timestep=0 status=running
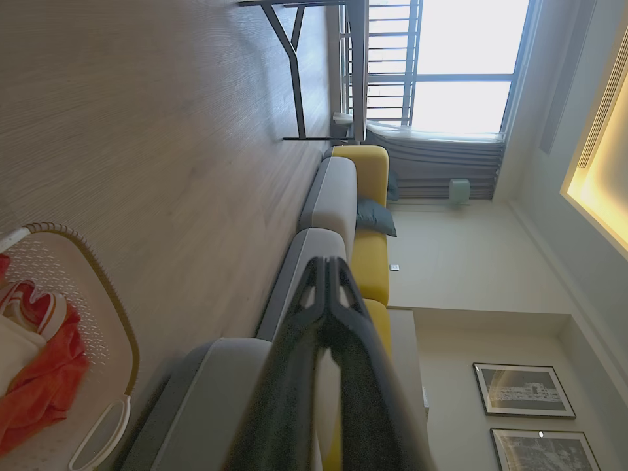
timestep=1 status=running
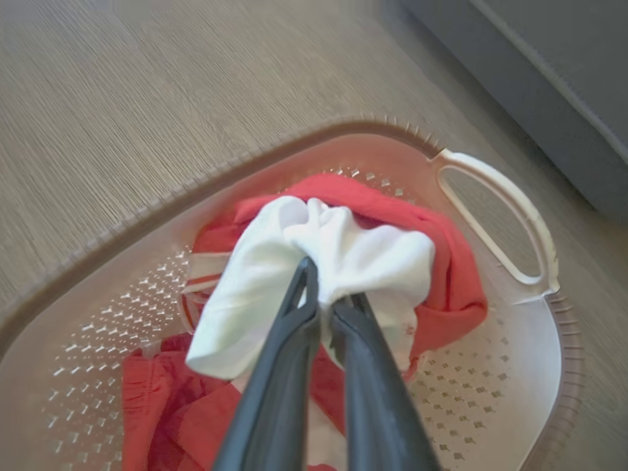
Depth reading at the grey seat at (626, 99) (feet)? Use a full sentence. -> From where the picture was taken, the grey seat at (626, 99) is about 0.9ft away.
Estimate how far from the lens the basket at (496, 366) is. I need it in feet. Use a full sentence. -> The camera sees the basket at (496, 366) at a depth of 0.8ft.
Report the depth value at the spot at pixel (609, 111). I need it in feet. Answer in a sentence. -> The distance from the camera to the spot at pixel (609, 111) comes out to 0.9ft.
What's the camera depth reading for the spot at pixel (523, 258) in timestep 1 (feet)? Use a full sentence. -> Relative to the camera, the spot at pixel (523, 258) in timestep 1 sits at a depth of 1.3ft.
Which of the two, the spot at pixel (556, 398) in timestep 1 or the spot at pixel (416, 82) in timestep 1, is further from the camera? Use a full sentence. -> From the camera's viewpoint, the farther of the spot at pixel (556, 398) in timestep 1 and the spot at pixel (416, 82) in timestep 1 is the spot at pixel (416, 82) in timestep 1.
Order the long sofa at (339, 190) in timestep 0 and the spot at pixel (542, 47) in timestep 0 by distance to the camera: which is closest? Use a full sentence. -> Between the long sofa at (339, 190) in timestep 0 and the spot at pixel (542, 47) in timestep 0, the one more in the foreground is the long sofa at (339, 190) in timestep 0.
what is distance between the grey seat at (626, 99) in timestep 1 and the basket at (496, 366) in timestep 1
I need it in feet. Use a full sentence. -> The distance separating the grey seat at (626, 99) in timestep 1 and the basket at (496, 366) in timestep 1 is roughly 0.9ft.
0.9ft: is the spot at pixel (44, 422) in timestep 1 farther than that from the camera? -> No.
